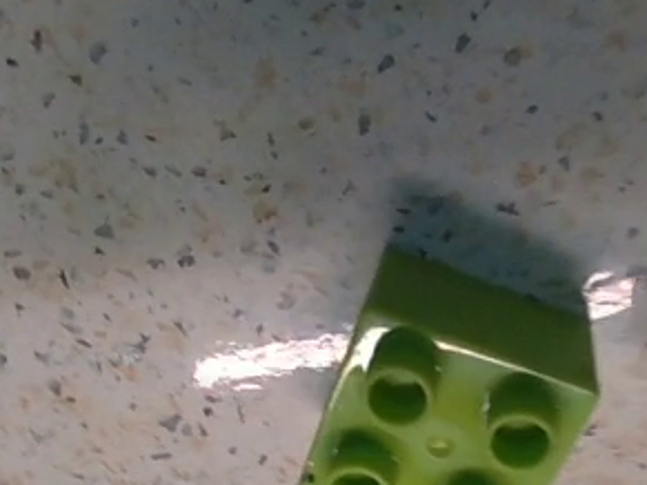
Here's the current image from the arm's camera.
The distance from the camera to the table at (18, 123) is 0.13m.
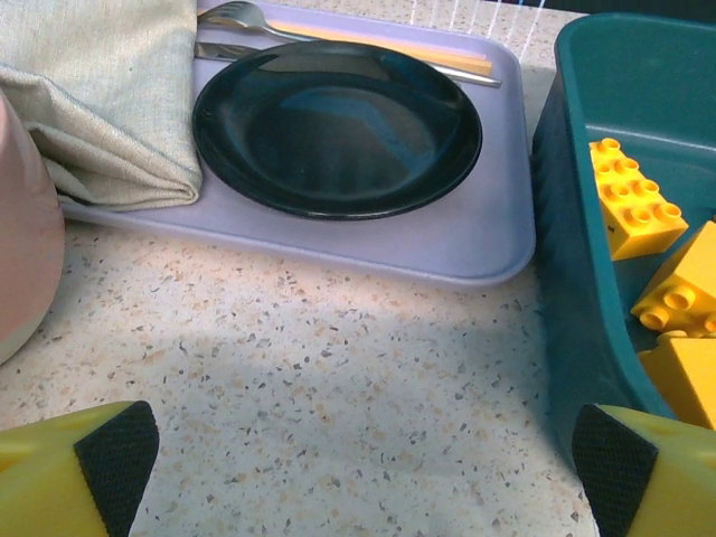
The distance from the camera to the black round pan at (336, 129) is 0.24m.
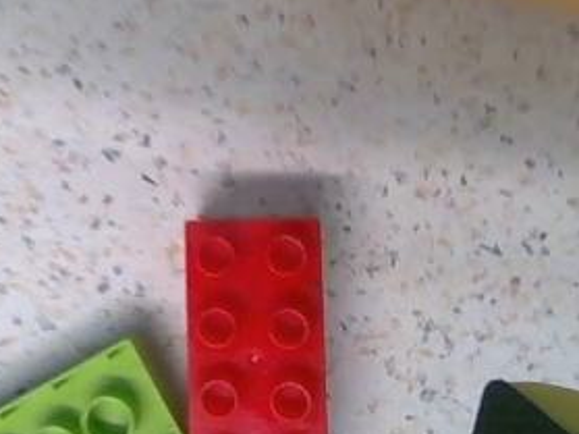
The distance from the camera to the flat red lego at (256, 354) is 0.19m.
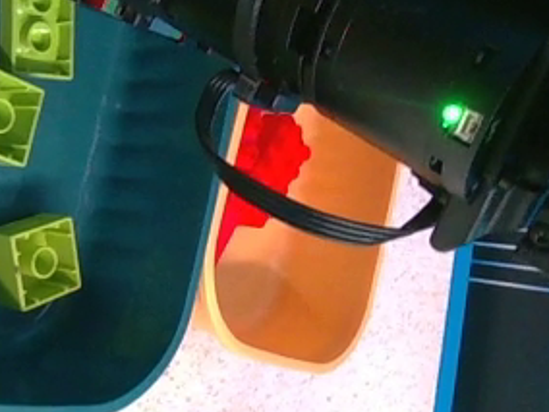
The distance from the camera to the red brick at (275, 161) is 0.43m.
